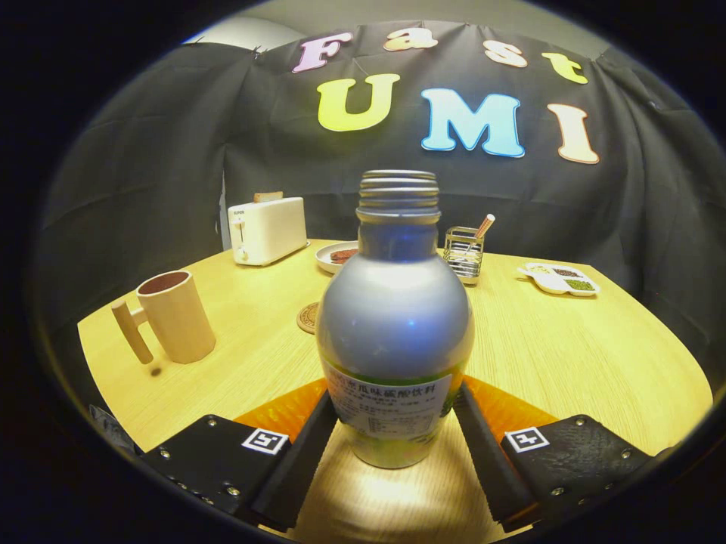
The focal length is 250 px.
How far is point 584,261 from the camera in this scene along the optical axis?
0.539 meters

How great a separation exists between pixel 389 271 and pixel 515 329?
0.892ft

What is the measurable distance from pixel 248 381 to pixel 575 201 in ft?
2.877

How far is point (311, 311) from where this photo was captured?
0.340m

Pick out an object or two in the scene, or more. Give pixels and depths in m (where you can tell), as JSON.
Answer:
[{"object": "silver bottle", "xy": [394, 317], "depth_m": 0.074}, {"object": "round coaster", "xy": [307, 317], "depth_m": 0.324}, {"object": "white toaster", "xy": [267, 229], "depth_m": 0.565}, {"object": "stick", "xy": [485, 226], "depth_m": 0.335}, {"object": "tan wooden cup", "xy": [175, 317]}, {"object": "wooden table", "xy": [571, 355], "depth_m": 0.192}]

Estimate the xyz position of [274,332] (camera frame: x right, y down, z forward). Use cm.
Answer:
(-11.5, 8.7, 29.4)

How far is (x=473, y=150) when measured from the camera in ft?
1.958

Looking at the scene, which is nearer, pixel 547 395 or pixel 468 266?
pixel 547 395

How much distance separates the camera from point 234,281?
0.511 meters

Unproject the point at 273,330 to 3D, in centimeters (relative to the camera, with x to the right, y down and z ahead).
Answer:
(-11.8, 8.5, 30.0)

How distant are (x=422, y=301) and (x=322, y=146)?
2.989ft

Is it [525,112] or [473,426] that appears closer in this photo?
[473,426]

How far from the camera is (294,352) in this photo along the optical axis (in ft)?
0.821

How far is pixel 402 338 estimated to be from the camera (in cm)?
7.2

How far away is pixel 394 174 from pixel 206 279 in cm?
64.1

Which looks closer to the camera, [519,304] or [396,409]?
[396,409]

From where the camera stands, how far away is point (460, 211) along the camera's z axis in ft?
2.212

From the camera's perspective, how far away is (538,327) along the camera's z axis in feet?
0.848
